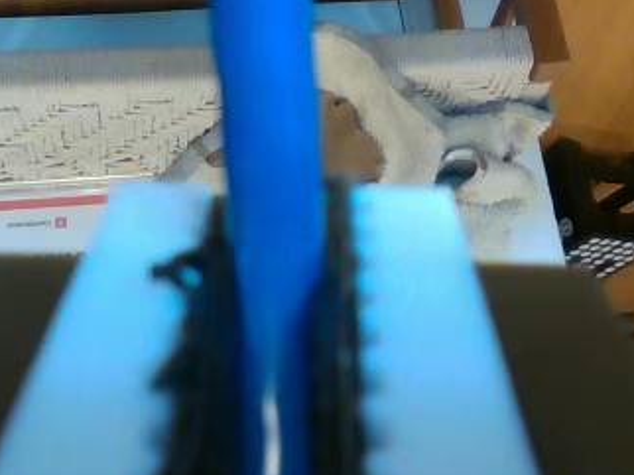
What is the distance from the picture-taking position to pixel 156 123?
144.4cm

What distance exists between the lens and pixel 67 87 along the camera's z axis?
1363 millimetres

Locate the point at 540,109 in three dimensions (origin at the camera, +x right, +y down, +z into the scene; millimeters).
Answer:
(270, -155, 1447)

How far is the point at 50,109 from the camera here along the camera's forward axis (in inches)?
54.84

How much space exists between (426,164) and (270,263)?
4.490ft

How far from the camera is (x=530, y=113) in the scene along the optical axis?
4.705 ft

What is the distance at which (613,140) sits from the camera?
2309 millimetres

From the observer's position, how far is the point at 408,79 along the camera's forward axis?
4.663ft

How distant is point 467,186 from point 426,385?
1.414 metres

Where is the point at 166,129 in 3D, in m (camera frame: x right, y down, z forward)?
(-0.184, -0.132, 1.459)

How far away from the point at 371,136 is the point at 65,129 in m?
0.366

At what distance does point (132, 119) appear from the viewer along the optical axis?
1430 millimetres

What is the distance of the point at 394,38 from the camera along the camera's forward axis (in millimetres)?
1423

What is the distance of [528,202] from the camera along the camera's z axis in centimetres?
154.5

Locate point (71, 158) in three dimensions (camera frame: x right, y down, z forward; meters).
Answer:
(-0.306, -0.098, 1.494)
